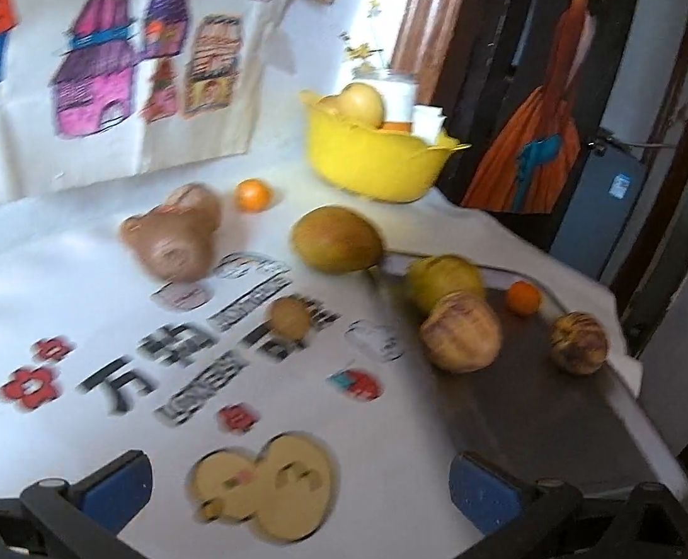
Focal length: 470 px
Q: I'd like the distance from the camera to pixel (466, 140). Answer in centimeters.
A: 88.7
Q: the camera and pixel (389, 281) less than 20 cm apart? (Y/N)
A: N
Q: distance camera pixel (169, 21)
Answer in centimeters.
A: 32.3
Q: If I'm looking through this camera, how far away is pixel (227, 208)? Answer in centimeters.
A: 43.6
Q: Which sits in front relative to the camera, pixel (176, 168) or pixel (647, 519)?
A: pixel (647, 519)
